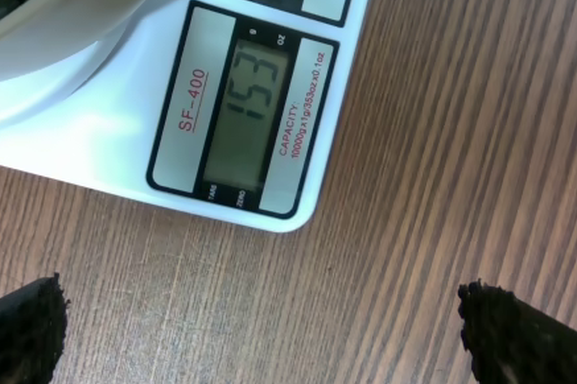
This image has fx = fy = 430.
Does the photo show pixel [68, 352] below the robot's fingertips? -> Yep.
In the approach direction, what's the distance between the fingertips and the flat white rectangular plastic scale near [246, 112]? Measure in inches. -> Approx. 2.9 inches.
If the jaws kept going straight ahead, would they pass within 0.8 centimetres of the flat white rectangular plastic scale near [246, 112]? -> nope
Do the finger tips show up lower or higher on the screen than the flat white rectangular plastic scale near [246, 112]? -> Lower.
